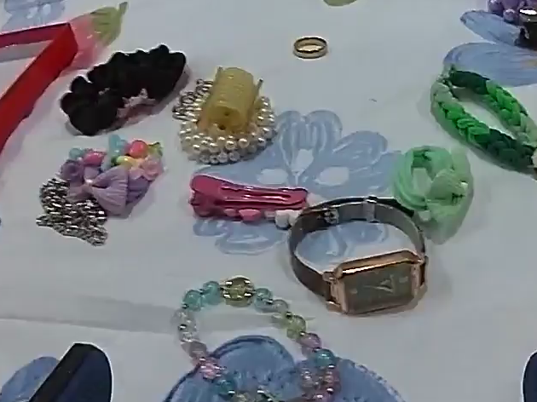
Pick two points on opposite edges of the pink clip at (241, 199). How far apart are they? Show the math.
Real span ≈ 5.6 cm
Endpoints: (191, 194), (305, 206)
Span in pixels = √((305 - 191)² + (206 - 194)²) = 115 px
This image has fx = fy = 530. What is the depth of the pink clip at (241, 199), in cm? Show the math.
Distance from the camera = focal length × real span / span in pixels = 530 × 5.6 / 115 = 25.8 cm
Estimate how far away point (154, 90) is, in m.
0.323
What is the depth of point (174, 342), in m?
0.193
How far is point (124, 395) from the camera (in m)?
0.176
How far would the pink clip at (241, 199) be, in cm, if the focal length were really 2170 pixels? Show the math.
Distance from the camera = focal length × real span / span in pixels = 2170 × 5.6 / 115 = 105.7 cm
